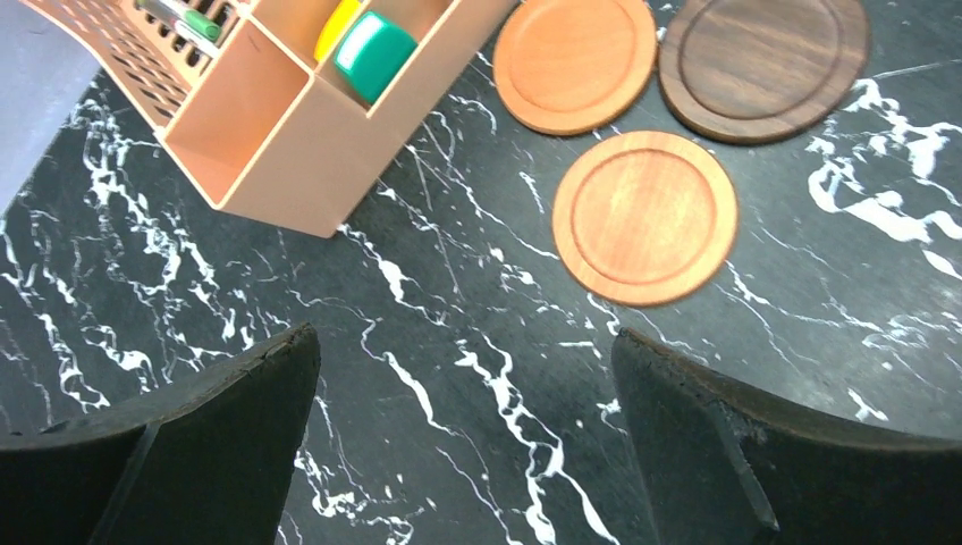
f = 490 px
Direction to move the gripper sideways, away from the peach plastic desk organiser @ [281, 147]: right.
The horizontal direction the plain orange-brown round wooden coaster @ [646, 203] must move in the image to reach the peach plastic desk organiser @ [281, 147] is left.
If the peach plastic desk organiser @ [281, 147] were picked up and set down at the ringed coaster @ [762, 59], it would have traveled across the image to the right.
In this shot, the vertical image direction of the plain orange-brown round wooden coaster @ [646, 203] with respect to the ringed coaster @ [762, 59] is down.
